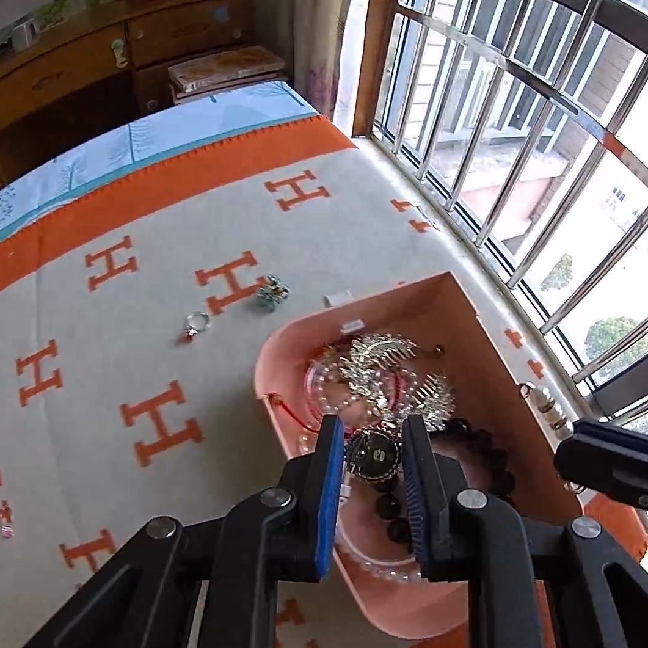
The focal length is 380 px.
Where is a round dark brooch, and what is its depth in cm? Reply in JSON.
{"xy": [371, 455], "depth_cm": 12.3}
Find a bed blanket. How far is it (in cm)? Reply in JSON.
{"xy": [82, 309], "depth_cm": 22.9}
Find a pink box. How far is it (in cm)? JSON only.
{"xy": [465, 309], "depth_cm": 22.0}
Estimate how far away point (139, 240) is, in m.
0.266
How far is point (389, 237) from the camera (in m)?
0.297
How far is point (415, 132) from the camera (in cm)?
83.8
